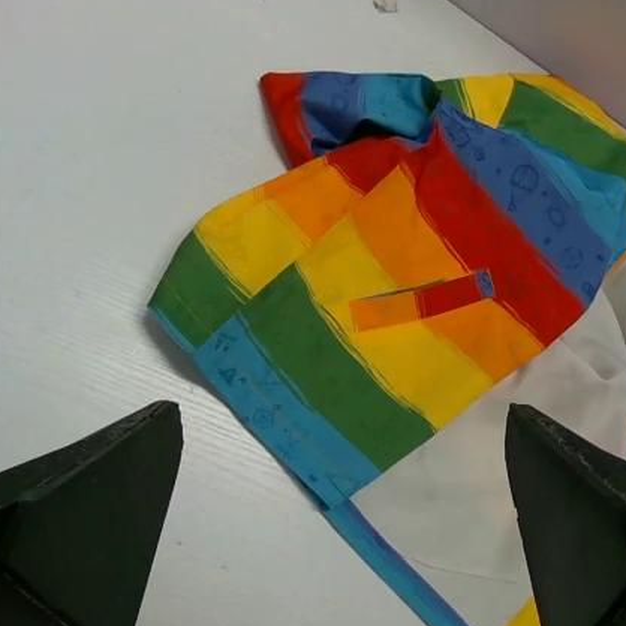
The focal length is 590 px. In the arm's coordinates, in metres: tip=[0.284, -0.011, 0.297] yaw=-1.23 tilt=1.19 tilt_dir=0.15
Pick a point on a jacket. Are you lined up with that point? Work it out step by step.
Jacket: pixel (405, 283)
Where the gripper would land if it went straight down: (176, 474)
Offset right in the picture ~ 0.156 m
Offset up in the picture ~ 0.149 m
Picture right, in the arm's axes = (cos(yaw), sin(yaw)) = (cos(-1.23), sin(-1.23)) = (0.334, -0.942)
Picture up, in the arm's axes = (-sin(yaw), cos(yaw)) = (0.942, 0.334)
Move = offset right * picture right + offset up * picture up = 0.156 * (0.334, -0.942) + 0.149 * (0.942, 0.334) = (0.192, -0.097) m
New position = tip + move = (0.284, -0.011) + (0.192, -0.097) = (0.476, -0.108) m
Length of the move = sqrt(0.192**2 + (-0.097)**2) = 0.215 m
Lined up (within 0.02 m)? 0.215 >= 0.02, so no
